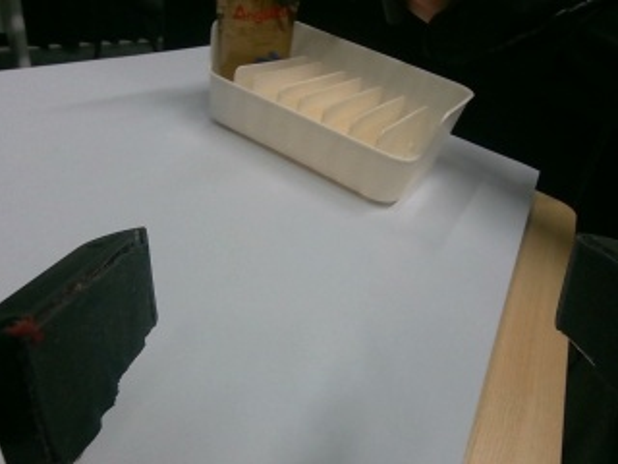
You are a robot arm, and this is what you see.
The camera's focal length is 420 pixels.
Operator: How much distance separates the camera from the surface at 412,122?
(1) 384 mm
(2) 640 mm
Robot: (1)
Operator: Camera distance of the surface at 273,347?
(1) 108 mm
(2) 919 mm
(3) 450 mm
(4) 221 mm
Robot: (4)
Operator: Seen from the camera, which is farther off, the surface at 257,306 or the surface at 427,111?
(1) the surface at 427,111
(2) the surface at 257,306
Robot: (1)
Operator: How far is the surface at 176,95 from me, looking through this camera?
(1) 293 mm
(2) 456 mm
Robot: (2)
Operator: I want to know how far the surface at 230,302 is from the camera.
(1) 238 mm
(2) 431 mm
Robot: (1)
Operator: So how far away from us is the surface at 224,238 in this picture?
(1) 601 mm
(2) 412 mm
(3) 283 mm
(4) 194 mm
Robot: (3)
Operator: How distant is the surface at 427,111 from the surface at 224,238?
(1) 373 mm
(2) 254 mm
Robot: (2)
